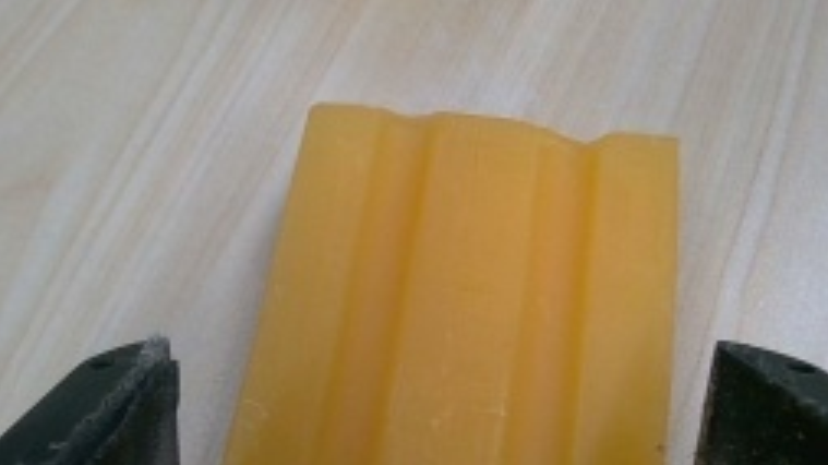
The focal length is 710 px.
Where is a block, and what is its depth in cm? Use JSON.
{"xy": [453, 420], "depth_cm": 11.4}
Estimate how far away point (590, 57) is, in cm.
17.5
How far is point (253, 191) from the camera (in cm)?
16.9
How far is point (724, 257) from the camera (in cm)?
15.4
